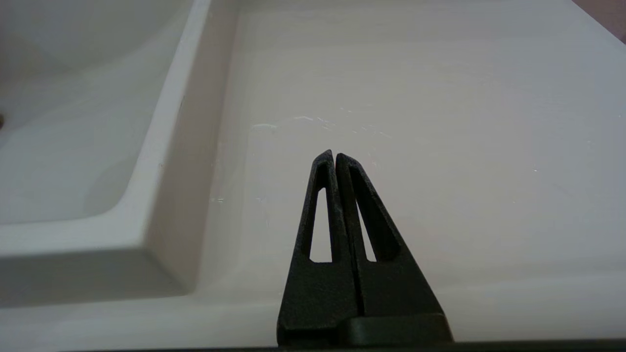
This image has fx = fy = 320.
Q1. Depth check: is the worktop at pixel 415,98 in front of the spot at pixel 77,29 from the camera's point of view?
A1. Yes

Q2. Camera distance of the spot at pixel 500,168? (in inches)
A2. It's 8.9 inches away.

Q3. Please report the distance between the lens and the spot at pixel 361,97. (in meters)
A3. Roughly 0.279 meters.

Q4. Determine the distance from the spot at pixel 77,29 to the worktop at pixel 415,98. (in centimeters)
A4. Around 38.5 centimeters, point to point.

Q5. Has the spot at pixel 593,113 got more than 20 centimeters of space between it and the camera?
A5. Yes

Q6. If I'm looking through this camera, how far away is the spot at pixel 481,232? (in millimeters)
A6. That's 198 millimeters.

